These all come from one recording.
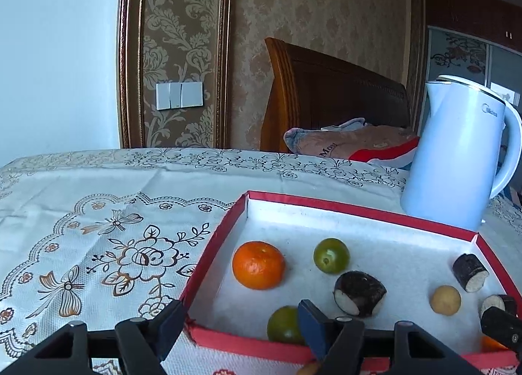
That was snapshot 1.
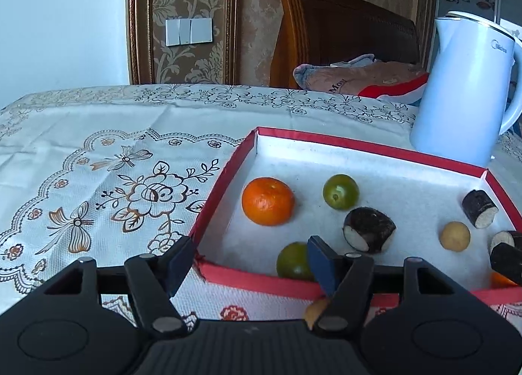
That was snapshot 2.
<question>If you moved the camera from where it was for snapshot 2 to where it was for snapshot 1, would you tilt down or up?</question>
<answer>up</answer>
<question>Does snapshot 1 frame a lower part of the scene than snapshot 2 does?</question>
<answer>no</answer>
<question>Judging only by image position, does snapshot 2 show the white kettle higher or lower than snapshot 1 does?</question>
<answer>higher</answer>
